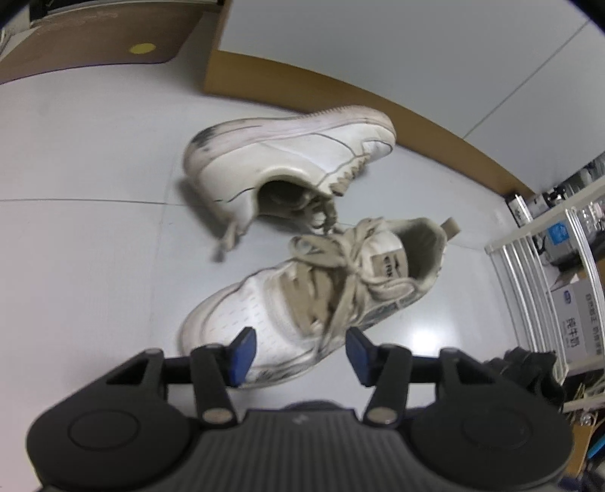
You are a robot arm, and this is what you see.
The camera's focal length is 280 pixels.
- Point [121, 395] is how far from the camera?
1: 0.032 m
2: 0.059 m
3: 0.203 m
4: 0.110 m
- 2
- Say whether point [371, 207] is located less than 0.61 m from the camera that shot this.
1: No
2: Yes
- 2
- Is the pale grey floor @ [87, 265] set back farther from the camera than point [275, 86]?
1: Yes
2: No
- 2
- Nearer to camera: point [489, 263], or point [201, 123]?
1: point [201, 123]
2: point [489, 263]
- 1
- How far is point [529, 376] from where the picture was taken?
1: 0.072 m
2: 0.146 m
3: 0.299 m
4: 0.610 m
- 3
